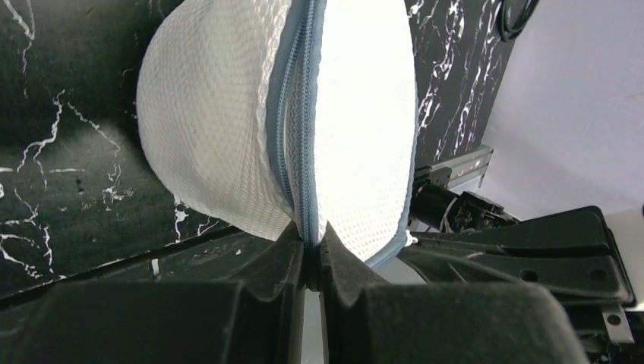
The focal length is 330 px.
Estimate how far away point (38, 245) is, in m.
0.191
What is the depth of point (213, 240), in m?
0.282
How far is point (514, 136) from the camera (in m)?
0.653
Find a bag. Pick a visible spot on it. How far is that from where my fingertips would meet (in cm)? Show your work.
Where the fingertips would meet: pixel (310, 224), depth ≈ 14.9 cm
Bag: pixel (276, 92), depth ≈ 11.9 cm
Ahead = object depth - fingertip depth = 11.9 - 14.9 = -3.0 cm
Right of the fingertips ≈ -1.2 cm
Down from the fingertips ≈ -5.1 cm
Straight-line distance = sqrt(ahead^2 + right^2 + down^2) = sqrt((-3.0)^2 + (-1.2)^2 + (-5.1)^2) = 6.0 cm
